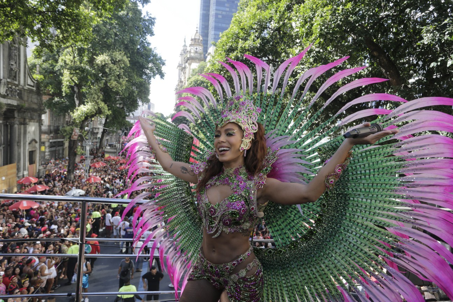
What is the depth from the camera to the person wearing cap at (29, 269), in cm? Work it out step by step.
Opposite edges: (31, 257), (27, 277)
Real size parallel to the image plane ≈ 37.1 cm
Size in the image = √((31 - 27)² + (277 - 257)²) = 20 px
Focal length ≈ 330 px
Depth = focal length × real size / size in the image = 330 × 37.1 / 20 = 612.1 cm
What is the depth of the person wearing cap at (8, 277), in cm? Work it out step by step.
Opposite edges: (11, 267), (6, 288)
Real size parallel to the image plane ≈ 36.3 cm
Size in the image = √((11 - 6)² + (288 - 267)²) = 22 px
Depth = focal length × real size / size in the image = 330 × 36.3 / 22 = 544.5 cm
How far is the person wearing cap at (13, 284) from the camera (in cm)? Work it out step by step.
Opposite edges: (16, 275), (9, 294)
Real size parallel to the image plane ≈ 32.9 cm
Size in the image = √((16 - 9)² + (294 - 275)²) = 20 px
Depth = focal length × real size / size in the image = 330 × 32.9 / 20 = 542.9 cm
